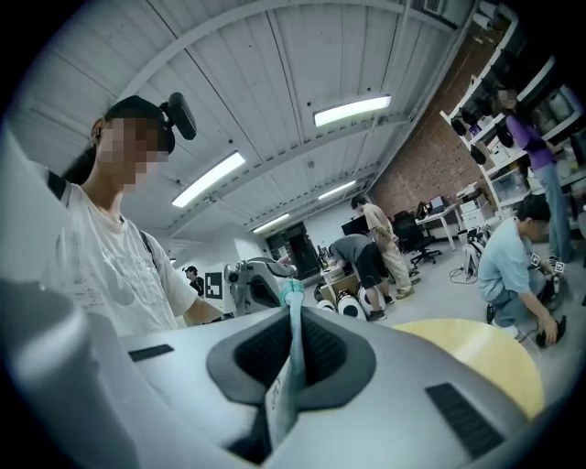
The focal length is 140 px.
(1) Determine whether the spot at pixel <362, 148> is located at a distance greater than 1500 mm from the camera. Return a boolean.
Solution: true
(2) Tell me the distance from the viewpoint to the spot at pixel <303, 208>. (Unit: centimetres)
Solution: Its depth is about 441.1 cm.
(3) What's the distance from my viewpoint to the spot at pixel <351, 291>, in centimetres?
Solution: Approximately 196.2 cm.
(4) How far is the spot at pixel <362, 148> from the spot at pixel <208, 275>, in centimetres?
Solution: That's roughly 392.0 cm.
